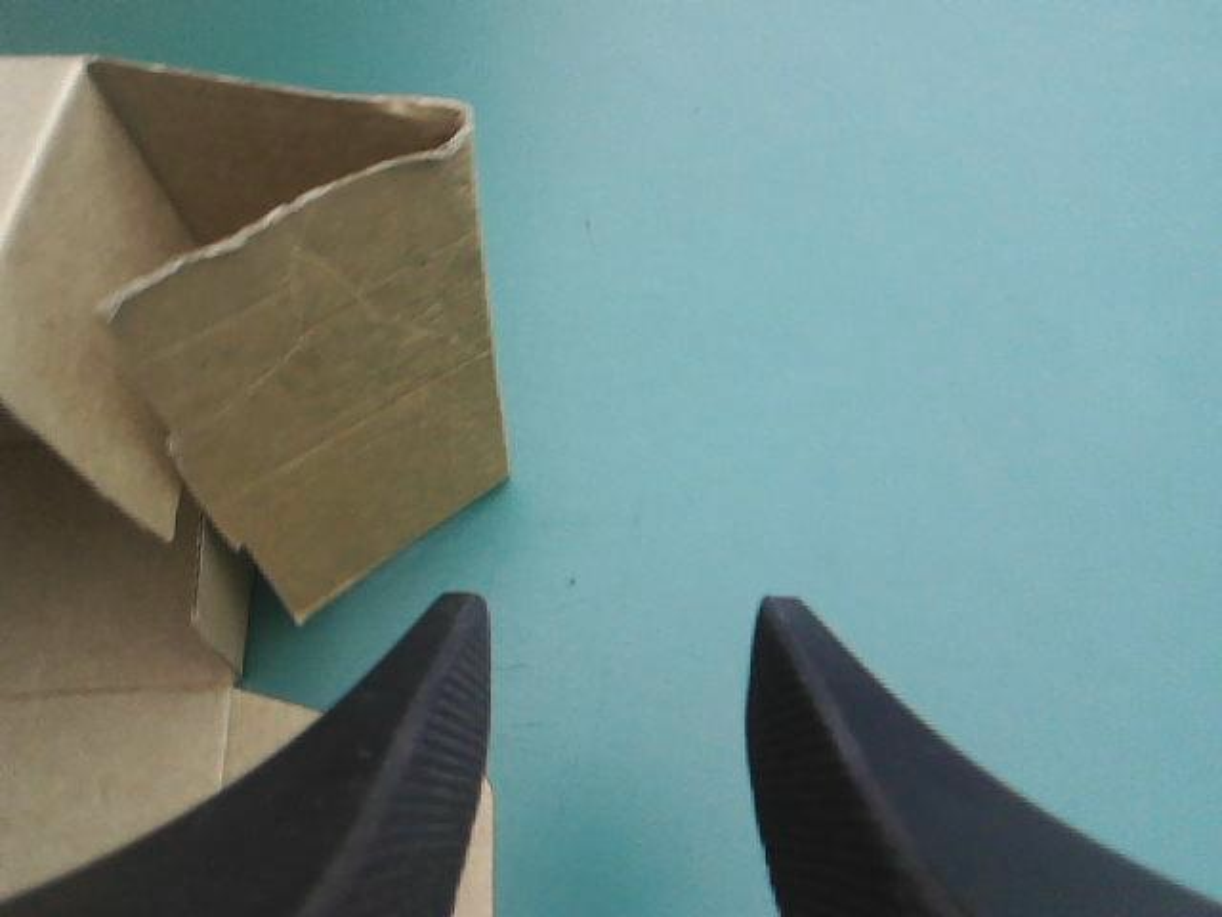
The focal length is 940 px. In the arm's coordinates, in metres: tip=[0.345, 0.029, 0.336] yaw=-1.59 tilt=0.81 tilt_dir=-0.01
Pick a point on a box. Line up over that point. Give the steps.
Box: at (243, 297)
Spot straight below the gripper: (606, 794)
Gap right in the image ≈ -0.094 m
Gap up in the image ≈ 0.103 m
Image right, in the arm's axes = (cos(yaw), sin(yaw)) = (cos(-1.59), sin(-1.59)) = (-0.019, -1.000)
Image up, in the arm's axes = (-sin(yaw), cos(yaw)) = (1.000, -0.019)
Move = gap right × image right + gap up × image up = -0.094 × (-0.019, -1.000) + 0.103 × (1.000, -0.019) = (0.105, 0.092) m
Target = tip + move = (0.345, 0.029) + (0.105, 0.092) = (0.450, 0.121) m
Distance to move = √(0.105² + 0.092²) = 0.140 m
Lined up before moving (within 0.02 m)? 0.140 ≥ 0.02, so no
